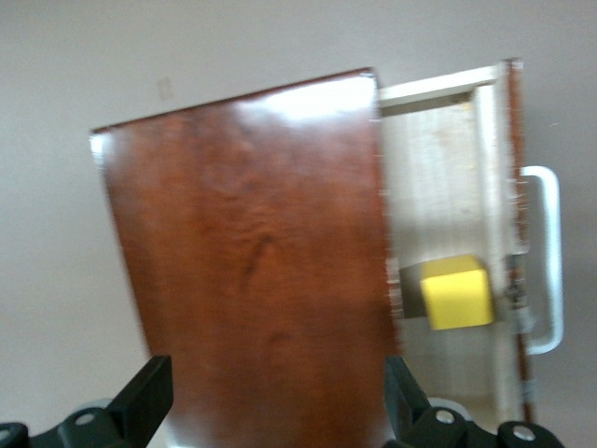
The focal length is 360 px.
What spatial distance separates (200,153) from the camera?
30.0cm

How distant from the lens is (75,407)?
29.36 inches

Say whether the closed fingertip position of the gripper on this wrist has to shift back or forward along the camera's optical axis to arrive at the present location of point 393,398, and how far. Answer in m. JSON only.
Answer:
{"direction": "back", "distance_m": 0.030}

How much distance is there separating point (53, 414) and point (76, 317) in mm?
267

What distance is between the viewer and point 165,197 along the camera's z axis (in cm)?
32.0

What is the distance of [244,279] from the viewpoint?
31.5 centimetres

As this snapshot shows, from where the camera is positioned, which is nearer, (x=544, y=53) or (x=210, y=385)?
(x=210, y=385)

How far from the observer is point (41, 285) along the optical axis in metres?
0.691

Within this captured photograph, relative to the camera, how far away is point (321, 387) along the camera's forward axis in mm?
319

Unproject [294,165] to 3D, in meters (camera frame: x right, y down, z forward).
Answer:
(-0.005, -0.048, 0.280)

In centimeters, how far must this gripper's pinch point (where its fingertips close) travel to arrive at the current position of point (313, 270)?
13.5

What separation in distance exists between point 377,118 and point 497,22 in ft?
0.838

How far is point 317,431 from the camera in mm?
330

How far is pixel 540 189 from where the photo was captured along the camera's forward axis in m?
0.419

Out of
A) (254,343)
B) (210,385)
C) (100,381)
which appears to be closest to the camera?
(254,343)

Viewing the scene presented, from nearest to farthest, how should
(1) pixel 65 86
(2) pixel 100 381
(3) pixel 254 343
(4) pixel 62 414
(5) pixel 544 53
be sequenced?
(3) pixel 254 343
(5) pixel 544 53
(1) pixel 65 86
(2) pixel 100 381
(4) pixel 62 414

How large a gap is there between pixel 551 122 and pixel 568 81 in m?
0.043

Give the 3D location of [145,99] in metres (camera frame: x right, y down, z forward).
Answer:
(-0.234, -0.192, 0.537)

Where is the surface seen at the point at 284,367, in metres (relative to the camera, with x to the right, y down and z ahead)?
(-0.016, 0.125, 0.325)

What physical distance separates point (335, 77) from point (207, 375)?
0.293 m

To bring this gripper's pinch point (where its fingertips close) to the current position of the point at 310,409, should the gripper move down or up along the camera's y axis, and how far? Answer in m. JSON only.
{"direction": "down", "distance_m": 0.102}

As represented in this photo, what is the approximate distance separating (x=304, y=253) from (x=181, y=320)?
0.145 m

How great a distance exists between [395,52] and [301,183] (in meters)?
0.253

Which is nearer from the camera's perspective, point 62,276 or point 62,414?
point 62,276

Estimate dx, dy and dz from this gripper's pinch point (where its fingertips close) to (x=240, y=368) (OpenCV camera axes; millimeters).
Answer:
(-47, 69, 174)

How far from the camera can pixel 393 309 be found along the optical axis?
11.20 inches

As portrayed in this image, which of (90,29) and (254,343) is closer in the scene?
(254,343)
